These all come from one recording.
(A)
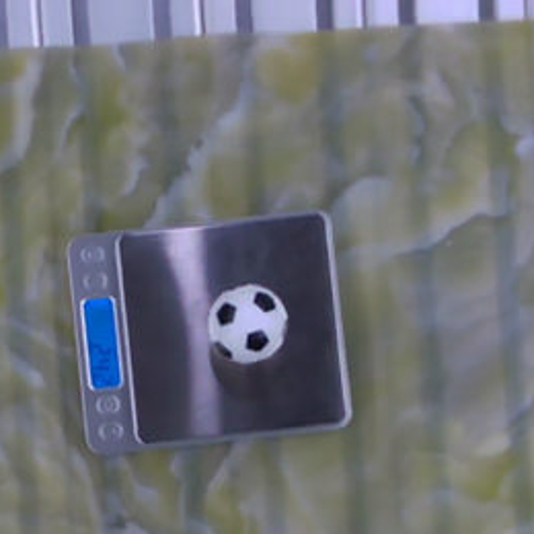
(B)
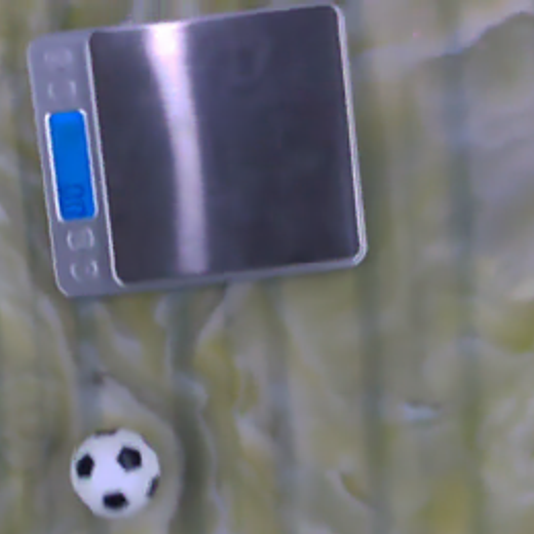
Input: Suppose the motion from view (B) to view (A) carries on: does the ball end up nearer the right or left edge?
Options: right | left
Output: right
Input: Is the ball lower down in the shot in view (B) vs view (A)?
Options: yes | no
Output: yes
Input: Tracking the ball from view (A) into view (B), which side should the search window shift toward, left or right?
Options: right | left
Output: left
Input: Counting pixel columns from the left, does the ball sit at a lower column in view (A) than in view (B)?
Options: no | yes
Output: no
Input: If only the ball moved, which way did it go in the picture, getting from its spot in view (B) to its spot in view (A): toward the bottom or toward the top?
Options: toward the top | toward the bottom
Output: toward the top
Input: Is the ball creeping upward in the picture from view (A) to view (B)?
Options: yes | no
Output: no
